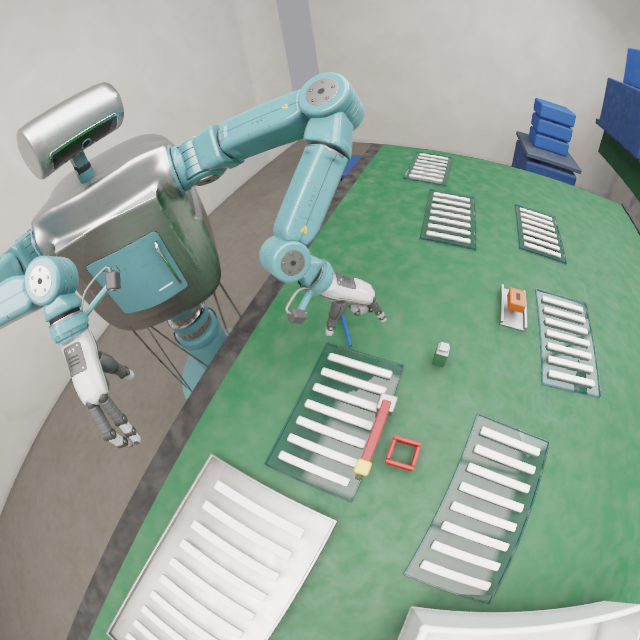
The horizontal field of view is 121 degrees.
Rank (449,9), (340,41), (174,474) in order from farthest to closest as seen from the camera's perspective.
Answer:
(340,41) → (449,9) → (174,474)

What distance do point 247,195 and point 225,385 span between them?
2.553 meters

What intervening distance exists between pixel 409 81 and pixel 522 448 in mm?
3534

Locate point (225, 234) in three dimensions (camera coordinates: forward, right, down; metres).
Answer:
(2.363, -0.780, -0.706)

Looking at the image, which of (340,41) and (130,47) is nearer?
(130,47)

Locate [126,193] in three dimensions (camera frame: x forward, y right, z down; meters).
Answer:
(0.484, -0.385, -0.252)

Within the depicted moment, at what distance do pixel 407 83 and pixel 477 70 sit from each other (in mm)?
797

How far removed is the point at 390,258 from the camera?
2.768 feet

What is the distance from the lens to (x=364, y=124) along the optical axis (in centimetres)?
313.0

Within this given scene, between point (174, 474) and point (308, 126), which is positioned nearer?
point (308, 126)

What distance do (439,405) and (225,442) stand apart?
443 millimetres

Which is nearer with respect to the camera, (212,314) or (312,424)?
(312,424)

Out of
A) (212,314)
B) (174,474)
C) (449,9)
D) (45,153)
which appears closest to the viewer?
(45,153)

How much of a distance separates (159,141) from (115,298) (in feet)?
1.283

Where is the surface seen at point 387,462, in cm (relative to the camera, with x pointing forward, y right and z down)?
(49.7, 12.1, 25.6)

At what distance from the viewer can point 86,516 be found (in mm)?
1055

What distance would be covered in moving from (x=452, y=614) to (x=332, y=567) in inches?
8.95

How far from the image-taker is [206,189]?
2500 millimetres

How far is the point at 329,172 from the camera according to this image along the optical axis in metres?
0.423

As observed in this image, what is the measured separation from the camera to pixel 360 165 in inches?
49.67

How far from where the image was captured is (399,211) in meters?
0.989

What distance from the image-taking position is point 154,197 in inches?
19.69

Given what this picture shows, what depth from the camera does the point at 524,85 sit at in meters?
1.937
